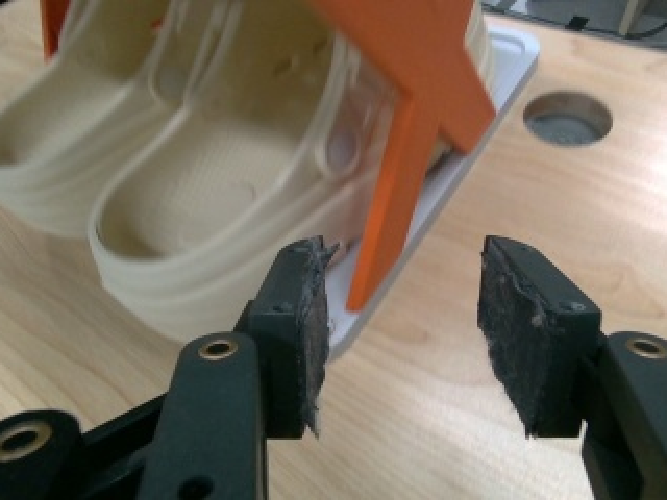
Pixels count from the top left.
1. distance from camera to the spot at pixel column 217, row 61 (m)? A rough figure will do.
0.21 meters
2. what depth is the spot at pixel column 124, row 405 at
Answer in m. A rough figure will do.
0.21 meters
3. Along the viewing direction, how far away is the spot at pixel column 155, row 178 (m)? A rough figure will do.
0.21 meters
4. The spot at pixel column 288, row 386 and the spot at pixel column 111, row 134: which of them is farther from the lens?
the spot at pixel column 111, row 134
5. Quick one: depth of the spot at pixel column 567, row 115 (m)? A rough figure will do.
0.27 meters
6. How far into the scene is the spot at pixel column 165, row 98, counting from the camera (m)? A rough figure will do.
0.22 meters
